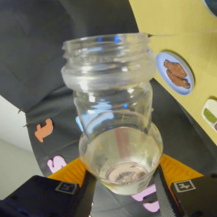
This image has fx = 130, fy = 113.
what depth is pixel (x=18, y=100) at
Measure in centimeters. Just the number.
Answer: 123.3
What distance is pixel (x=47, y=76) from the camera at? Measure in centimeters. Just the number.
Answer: 108.6
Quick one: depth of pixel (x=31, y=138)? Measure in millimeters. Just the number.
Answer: 1261
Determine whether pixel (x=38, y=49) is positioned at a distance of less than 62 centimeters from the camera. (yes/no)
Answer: no
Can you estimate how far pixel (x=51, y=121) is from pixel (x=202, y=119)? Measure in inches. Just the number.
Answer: 46.5
